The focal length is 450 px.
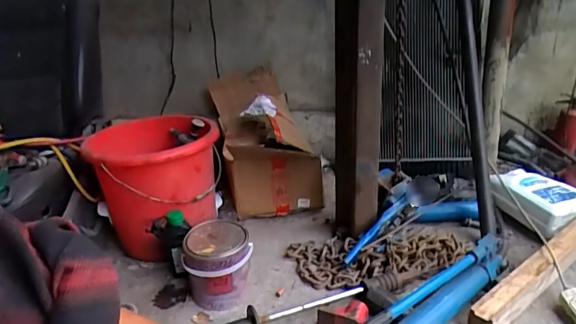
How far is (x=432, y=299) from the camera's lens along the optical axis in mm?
961

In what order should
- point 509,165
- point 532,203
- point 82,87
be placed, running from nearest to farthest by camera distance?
point 532,203 < point 82,87 < point 509,165

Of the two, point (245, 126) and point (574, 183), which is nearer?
point (574, 183)

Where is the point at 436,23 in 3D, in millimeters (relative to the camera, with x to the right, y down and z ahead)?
(465, -432, 1385)

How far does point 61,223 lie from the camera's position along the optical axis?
10.79 inches

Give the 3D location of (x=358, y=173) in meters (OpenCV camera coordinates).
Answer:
(0.189, 0.032, 1.188)

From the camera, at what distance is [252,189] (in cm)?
143.6

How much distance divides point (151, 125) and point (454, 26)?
0.967 metres

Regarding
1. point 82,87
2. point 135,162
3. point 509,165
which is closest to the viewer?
point 135,162

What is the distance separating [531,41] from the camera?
1.423m

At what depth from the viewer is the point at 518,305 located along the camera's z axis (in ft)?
3.187

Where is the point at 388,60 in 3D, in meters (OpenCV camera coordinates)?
(0.310, -0.312, 1.369)

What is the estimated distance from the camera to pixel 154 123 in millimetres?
1419

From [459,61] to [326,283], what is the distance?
0.802m

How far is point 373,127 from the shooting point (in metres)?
1.085

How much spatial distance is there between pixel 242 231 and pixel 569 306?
773mm

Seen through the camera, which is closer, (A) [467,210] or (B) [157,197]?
(B) [157,197]

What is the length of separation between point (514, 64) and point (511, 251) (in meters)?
0.642

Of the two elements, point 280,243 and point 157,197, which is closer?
point 157,197

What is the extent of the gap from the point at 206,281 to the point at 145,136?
551mm

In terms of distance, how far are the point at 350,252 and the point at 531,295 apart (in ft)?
1.402

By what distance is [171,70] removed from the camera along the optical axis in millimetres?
1735

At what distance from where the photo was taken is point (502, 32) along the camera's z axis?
1259 mm
